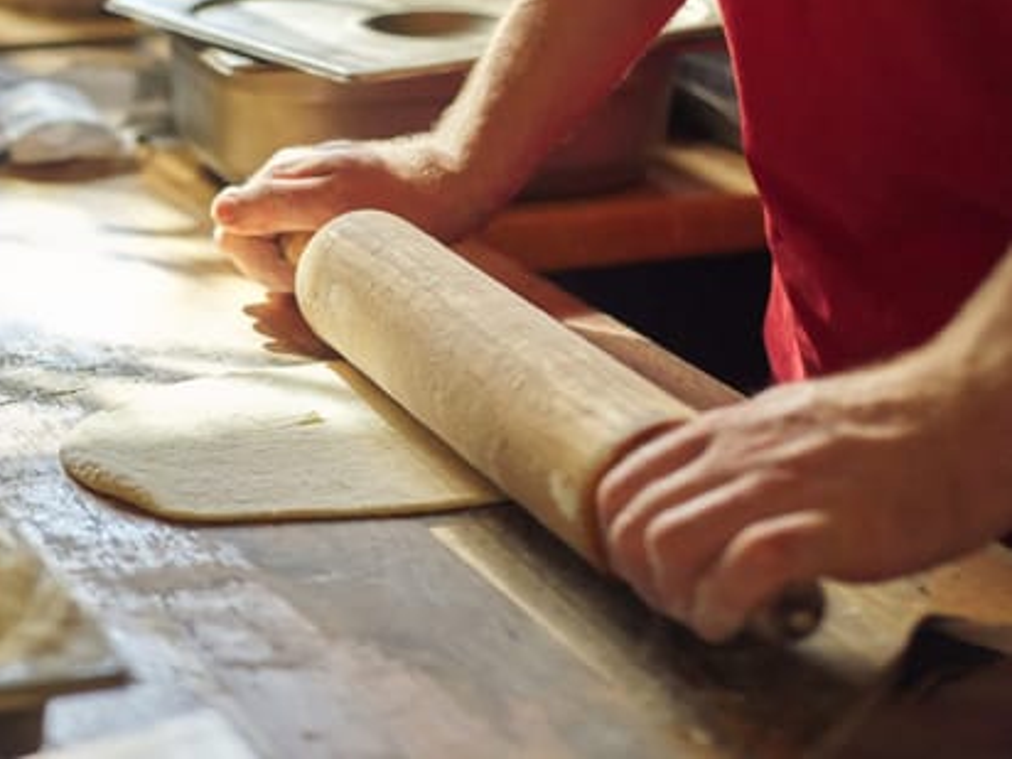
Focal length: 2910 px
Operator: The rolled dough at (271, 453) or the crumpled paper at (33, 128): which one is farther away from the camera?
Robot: The crumpled paper.
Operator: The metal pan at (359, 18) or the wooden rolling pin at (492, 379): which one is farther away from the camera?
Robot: The metal pan.
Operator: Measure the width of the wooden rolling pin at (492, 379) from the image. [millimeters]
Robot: 85 millimeters.
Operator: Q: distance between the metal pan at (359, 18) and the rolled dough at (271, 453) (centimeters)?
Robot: 58.0 centimeters.
